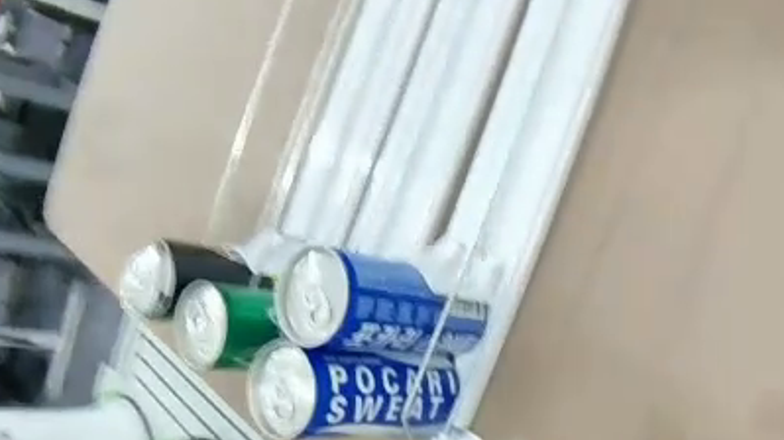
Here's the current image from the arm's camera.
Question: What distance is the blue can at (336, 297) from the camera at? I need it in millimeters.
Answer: 354 mm, roughly.

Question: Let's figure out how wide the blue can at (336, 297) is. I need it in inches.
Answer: Roughly 1.9 in.

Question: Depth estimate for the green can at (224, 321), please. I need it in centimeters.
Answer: The green can at (224, 321) sits about 41.2 cm away.

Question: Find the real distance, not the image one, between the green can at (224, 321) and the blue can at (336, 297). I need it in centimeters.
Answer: Close to 8.9 cm.

